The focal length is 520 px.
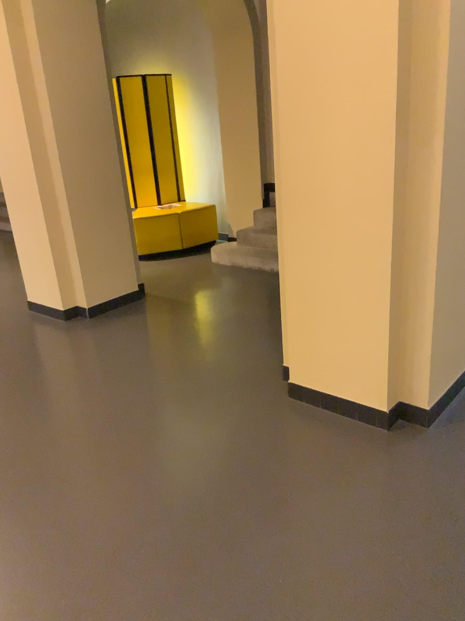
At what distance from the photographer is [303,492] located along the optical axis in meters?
2.03

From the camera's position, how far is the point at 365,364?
2.35m

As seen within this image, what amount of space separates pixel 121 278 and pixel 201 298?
0.69 meters

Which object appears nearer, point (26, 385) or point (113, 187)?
point (26, 385)

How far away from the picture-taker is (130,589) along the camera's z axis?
166 centimetres

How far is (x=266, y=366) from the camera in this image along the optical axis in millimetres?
3082

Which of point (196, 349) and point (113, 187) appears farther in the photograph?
point (113, 187)

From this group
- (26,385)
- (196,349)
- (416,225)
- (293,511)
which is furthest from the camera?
(196,349)

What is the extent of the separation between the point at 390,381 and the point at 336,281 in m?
0.51

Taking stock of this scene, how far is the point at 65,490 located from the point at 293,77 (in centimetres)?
196

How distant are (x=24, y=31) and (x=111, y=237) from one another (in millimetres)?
1525

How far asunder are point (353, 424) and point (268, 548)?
2.80 ft

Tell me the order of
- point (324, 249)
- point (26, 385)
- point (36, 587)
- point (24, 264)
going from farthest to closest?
1. point (24, 264)
2. point (26, 385)
3. point (324, 249)
4. point (36, 587)

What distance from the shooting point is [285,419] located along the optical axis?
8.32 ft

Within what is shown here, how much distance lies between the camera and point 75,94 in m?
3.71

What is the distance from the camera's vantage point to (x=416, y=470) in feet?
6.89

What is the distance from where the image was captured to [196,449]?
7.75 ft

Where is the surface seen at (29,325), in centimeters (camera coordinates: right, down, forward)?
(-160, 17, 409)

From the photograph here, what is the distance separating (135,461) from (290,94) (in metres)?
1.72

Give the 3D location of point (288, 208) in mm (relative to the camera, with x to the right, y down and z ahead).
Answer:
(258, -432, 2354)

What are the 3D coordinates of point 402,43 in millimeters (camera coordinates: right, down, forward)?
(631, -960, 1911)

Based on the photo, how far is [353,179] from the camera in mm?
2125

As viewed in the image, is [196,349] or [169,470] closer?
[169,470]
